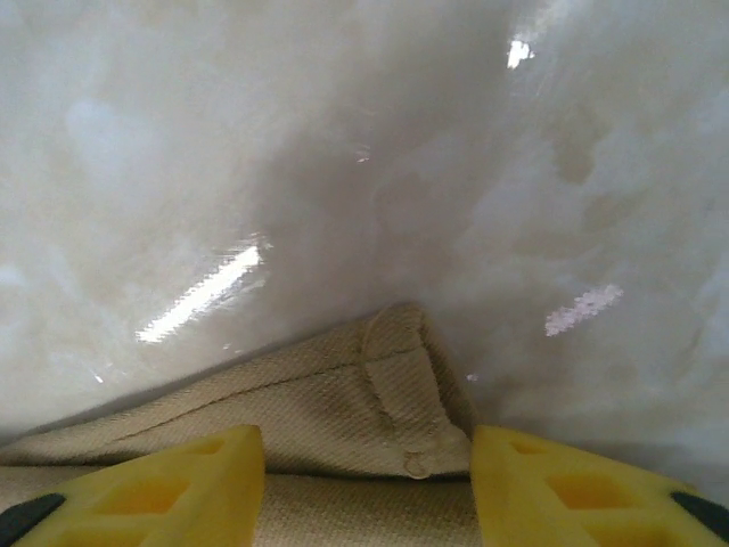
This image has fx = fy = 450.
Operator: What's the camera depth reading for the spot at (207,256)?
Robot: 100 mm
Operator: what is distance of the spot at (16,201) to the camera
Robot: 100 mm
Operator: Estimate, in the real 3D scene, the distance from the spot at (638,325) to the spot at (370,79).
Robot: 75 mm
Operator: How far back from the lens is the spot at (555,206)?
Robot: 87 mm
